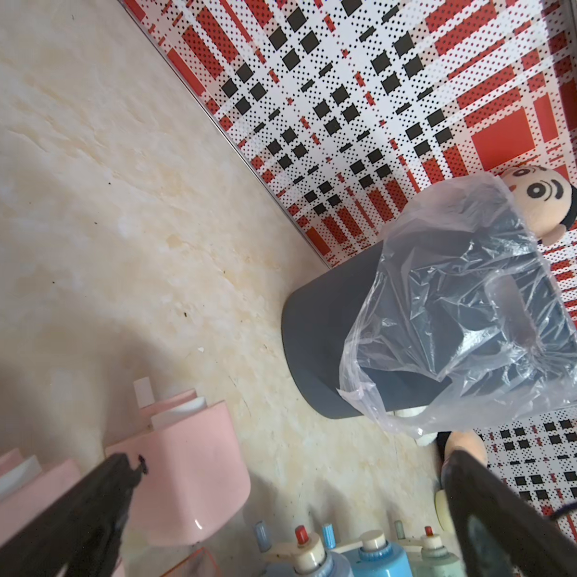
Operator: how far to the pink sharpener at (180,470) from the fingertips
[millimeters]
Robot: 117 mm in a straight line.
